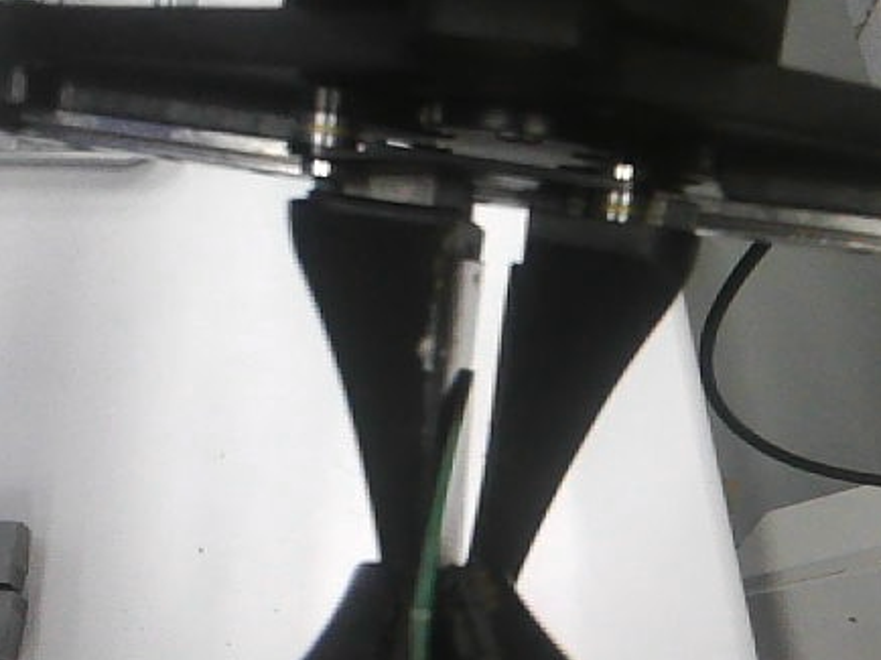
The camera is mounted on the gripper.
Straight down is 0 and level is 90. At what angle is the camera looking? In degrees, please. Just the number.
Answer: 30
